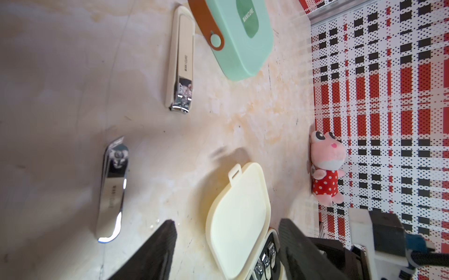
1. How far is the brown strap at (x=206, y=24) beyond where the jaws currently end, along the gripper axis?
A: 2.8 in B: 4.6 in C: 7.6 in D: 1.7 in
B
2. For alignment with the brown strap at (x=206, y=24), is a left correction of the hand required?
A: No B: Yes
B
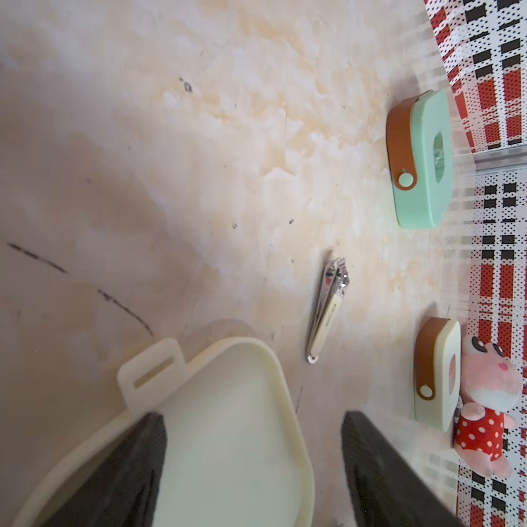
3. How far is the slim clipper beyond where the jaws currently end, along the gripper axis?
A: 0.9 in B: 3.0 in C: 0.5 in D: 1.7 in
B
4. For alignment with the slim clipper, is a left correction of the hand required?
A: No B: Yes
A
